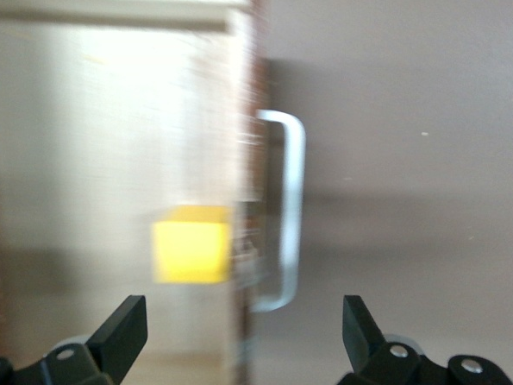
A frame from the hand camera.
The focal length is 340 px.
The jaws are nearer to one of the yellow block and the handle, namely the yellow block.
